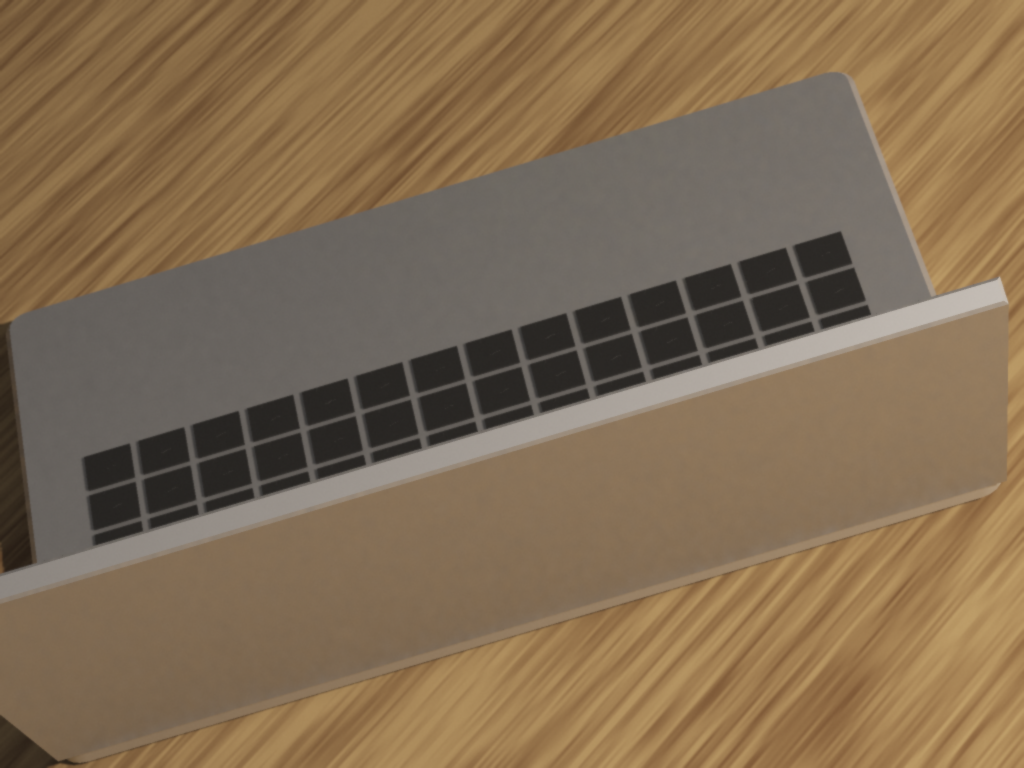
When the laptop at (466, 357) and point (284, 567) are compared by camera distance, the farther is the laptop at (466, 357).
The depth at point (658, 214) is 4 ft.
Seen from the camera, point (553, 611) lies at a depth of 4 ft.
Point (666, 532) has a depth from the camera of 4 ft.
From the camera's viewpoint, the closer of point (150, 543) and point (459, 250) is point (150, 543).
The range from the camera to point (310, 467) is 4 ft.
